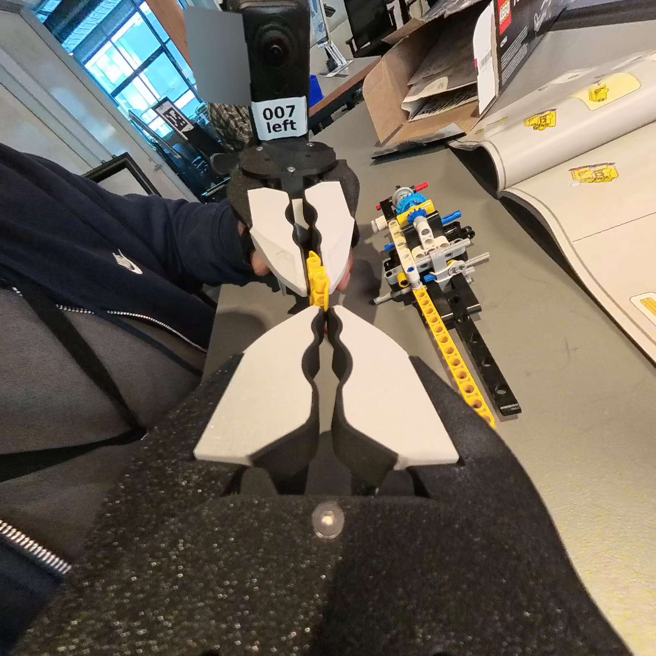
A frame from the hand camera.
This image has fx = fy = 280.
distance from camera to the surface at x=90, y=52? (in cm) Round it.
334
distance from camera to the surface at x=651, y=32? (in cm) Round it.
27
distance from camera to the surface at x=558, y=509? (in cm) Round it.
11
